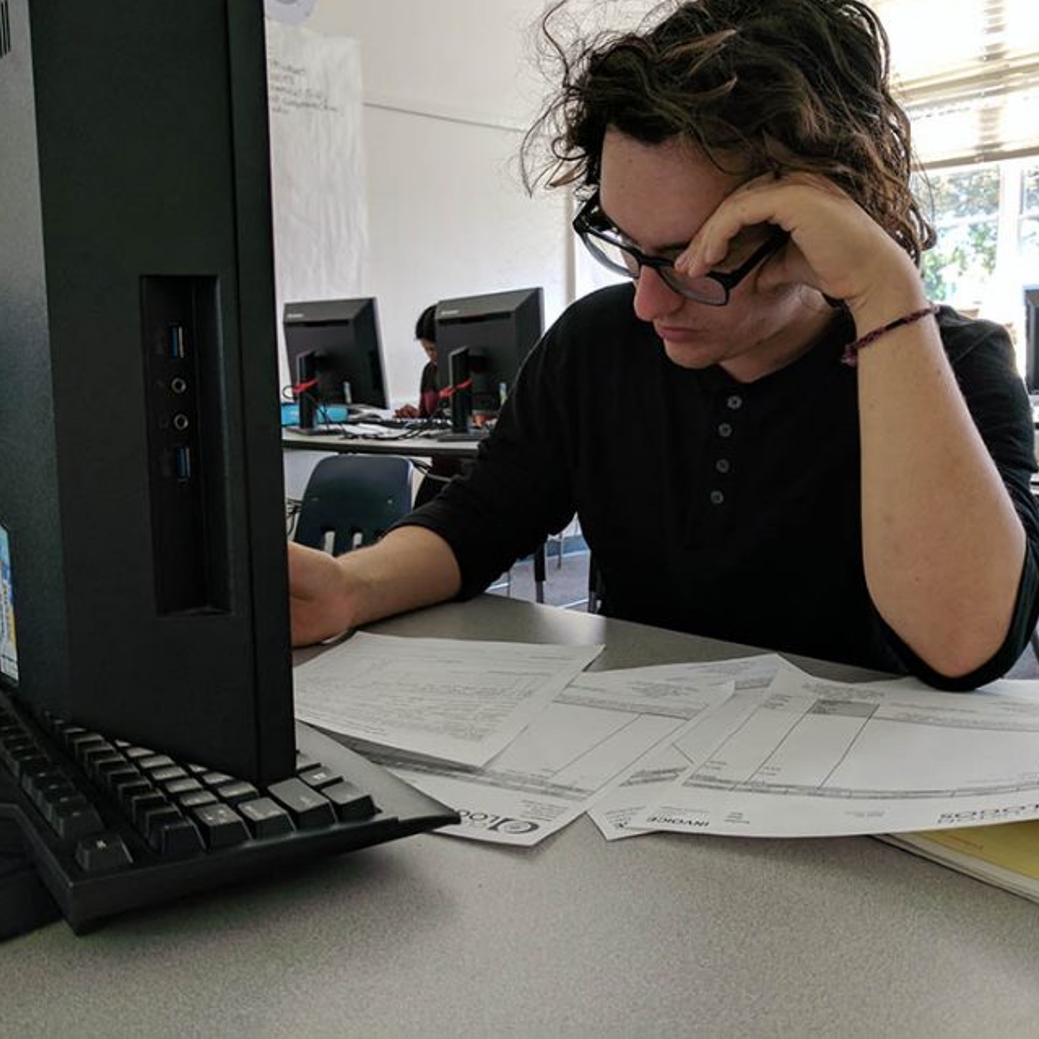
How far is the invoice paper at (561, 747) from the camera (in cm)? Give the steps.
Endpoints: (439, 832), (733, 683)
Physical size ≈ 19.5 cm
Apparent size = sqrt((733 - 439)^2 + (832 - 683)^2) = 330 px
Focal length ≈ 1070 px
Depth = focal length * physical size / apparent size = 1070 * 19.5 / 330 = 63.2 cm
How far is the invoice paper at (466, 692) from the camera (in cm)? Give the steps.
Endpoints: (294, 667), (568, 683)
Physical size ≈ 19.7 cm
Apparent size = sqrt((568 - 294)^2 + (683 - 667)^2) = 274 px
Depth = focal length * physical size / apparent size = 1070 * 19.7 / 274 = 76.9 cm
